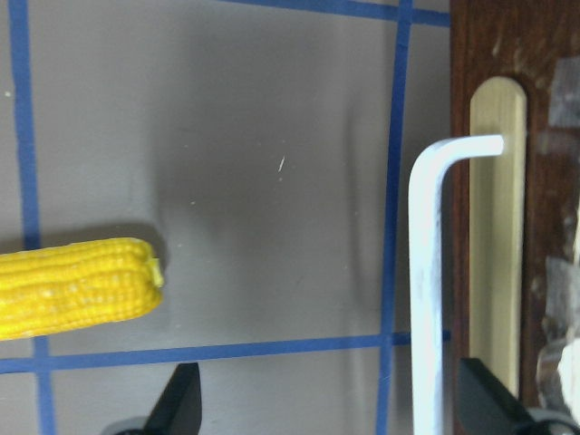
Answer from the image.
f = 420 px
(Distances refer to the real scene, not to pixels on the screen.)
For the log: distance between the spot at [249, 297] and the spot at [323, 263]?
59 mm or so.
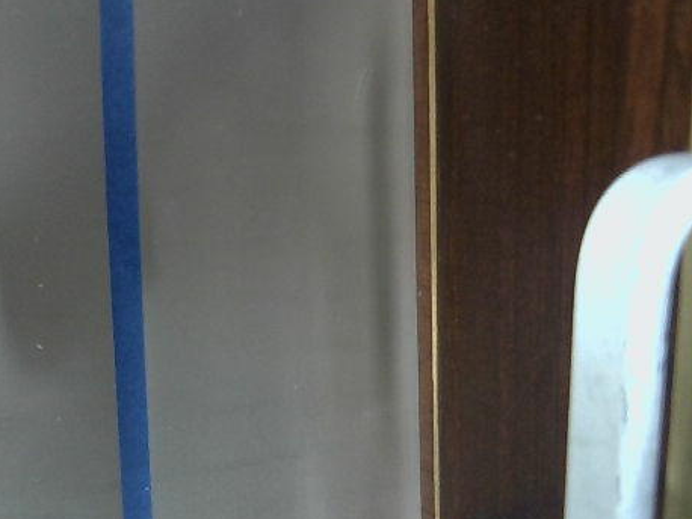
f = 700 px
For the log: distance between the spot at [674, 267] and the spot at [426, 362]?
145 mm or so.
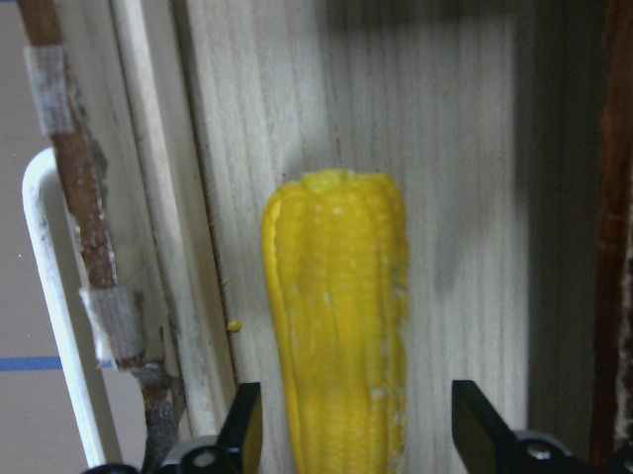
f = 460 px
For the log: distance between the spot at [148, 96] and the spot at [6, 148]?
209 mm or so.
